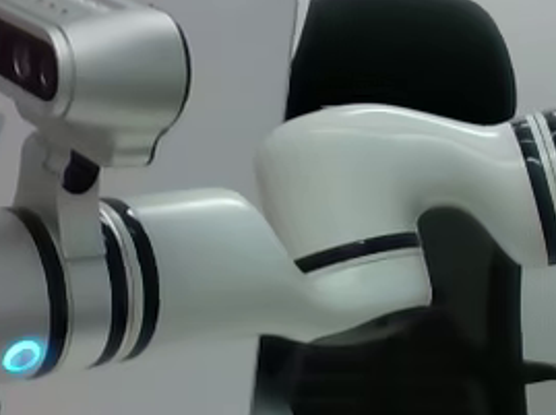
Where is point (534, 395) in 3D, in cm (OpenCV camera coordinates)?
(54.3, 40.0, 266.9)

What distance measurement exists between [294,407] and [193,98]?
43.12 inches

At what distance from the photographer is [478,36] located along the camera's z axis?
194.1 cm

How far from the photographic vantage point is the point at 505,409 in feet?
6.222

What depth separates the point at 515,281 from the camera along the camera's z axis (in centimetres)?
192.3

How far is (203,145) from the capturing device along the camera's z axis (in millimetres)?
843

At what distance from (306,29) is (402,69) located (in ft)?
0.508

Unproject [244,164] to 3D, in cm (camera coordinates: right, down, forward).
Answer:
(-2.2, -2.9, 84.4)

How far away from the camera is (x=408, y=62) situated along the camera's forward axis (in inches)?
74.79

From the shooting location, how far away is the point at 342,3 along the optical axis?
6.166 ft

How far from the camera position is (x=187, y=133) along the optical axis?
84.3 cm

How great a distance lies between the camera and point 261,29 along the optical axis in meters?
0.833

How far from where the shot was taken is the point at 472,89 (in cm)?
192.9

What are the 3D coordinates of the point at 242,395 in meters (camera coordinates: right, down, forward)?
(-0.024, 0.130, 0.861)
